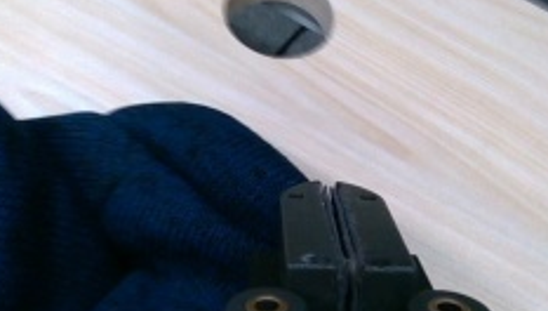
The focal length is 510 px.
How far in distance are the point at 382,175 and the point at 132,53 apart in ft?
0.382

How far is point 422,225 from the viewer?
0.201m

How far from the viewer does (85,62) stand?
21.5 centimetres

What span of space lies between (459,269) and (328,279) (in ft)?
0.445

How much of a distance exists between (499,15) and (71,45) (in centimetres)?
20.2

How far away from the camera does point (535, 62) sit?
24.5cm

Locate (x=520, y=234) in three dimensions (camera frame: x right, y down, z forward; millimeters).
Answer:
(100, 32, 203)

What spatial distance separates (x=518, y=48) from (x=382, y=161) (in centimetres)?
9.7

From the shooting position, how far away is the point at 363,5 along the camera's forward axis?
0.812 ft

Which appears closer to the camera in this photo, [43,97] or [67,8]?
[43,97]

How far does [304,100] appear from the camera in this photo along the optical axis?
0.220 meters

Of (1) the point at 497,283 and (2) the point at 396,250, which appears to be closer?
(2) the point at 396,250

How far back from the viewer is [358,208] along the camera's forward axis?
94 millimetres

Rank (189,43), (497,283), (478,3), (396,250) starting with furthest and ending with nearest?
(478,3)
(189,43)
(497,283)
(396,250)

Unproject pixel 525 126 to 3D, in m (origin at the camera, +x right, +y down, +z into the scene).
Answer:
(0.112, -0.013, 0.228)

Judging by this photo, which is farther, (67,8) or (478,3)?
(478,3)

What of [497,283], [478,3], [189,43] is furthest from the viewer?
[478,3]

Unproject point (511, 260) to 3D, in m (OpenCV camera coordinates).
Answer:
(0.094, 0.041, 0.198)

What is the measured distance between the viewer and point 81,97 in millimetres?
207

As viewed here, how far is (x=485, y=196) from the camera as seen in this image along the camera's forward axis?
209 mm

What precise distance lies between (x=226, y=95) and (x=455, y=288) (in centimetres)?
11.9

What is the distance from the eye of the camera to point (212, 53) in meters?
0.225
